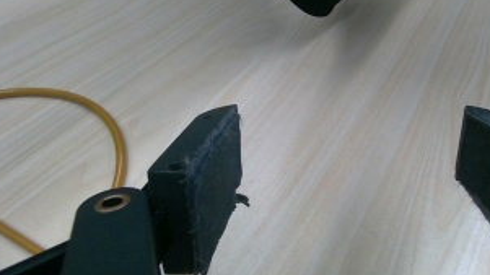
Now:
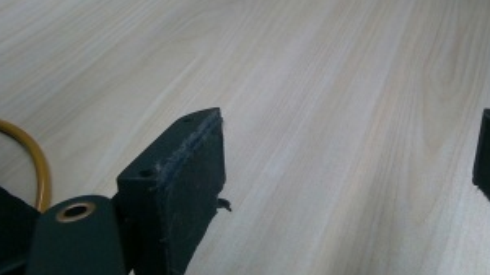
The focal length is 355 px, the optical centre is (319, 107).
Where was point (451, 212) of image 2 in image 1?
[471, 222]
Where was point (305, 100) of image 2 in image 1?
[347, 111]
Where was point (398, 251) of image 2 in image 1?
[423, 249]
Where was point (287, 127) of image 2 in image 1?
[330, 133]
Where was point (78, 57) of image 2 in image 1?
[148, 51]
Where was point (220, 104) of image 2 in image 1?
[272, 107]
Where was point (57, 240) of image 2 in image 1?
on the gripper
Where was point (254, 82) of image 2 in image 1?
[302, 90]
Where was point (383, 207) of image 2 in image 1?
[412, 211]
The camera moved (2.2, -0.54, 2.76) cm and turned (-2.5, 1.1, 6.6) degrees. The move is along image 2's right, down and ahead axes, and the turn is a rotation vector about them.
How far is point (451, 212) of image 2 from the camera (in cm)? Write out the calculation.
In image 1: (471, 222)
Lens distortion: small
With the camera's turn undone = (471, 222) rotated by (2.5, -1.1, -6.6) degrees = (472, 187)
Disparity in y = 187 − 212 = -25 px
Pixels from centre = 187 − 107 = 80 px
Depth = (focal length × move down − pixels from centre × move ahead) ÷ disparity = (355 × (-0.54) − 80 × 2.76) ÷ (-25) = (-191.7 − 220.8) ÷ (-25) = -412.5 ÷ (-25) = 16.5 cm
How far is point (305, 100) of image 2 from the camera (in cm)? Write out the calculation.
In image 1: (347, 111)
Lens distortion: small
With the camera's turn undone = (347, 111) rotated by (2.5, -1.1, -6.6) degrees = (340, 93)
Disparity in x = 340 − 305 = 35 px
Pixels from centre = 340 − 319 = 21 px
Depth = (focal length × move right − pixels from centre × move ahead) ÷ disparity = (355 × 2.2 − 21 × 2.76) ÷ 35 = (781 − 57.96) ÷ 35 = 723.04 ÷ 35 = 20.7 cm
